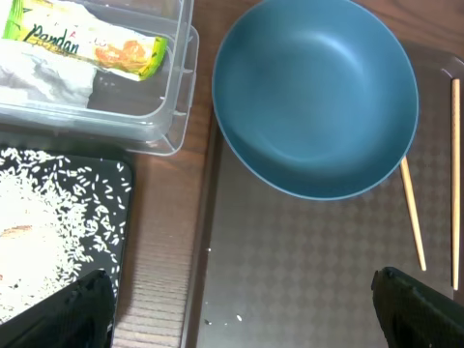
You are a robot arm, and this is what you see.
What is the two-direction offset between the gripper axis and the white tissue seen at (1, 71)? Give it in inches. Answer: In the end effector's frame, pointing the fingers straight at the white tissue seen at (1, 71) calls for a shift of 8.2 in left and 1.4 in up.
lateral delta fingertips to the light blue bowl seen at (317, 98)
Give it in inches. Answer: I'd say 3.3 in right.
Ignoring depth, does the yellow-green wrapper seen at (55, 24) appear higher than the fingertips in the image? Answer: Yes.
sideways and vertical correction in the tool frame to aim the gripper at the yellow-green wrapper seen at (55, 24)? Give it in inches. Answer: It's 6.7 in left and 2.8 in up in the gripper's frame.
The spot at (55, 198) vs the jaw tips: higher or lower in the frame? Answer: In the frame, the spot at (55, 198) appears higher than the jaw tips.
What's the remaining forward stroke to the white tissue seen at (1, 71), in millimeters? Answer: Looks like 209 mm.
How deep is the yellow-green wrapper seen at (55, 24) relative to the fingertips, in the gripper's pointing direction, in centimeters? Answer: 24.7 cm along the approach axis.
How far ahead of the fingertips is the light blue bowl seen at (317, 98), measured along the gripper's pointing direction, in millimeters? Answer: Roughly 272 mm.
